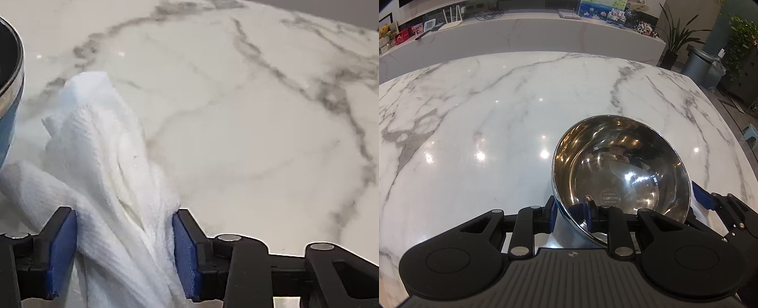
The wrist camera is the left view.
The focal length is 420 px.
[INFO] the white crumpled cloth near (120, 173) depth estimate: 14 cm
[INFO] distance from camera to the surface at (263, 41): 40 cm
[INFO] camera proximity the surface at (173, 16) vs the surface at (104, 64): the surface at (104, 64)
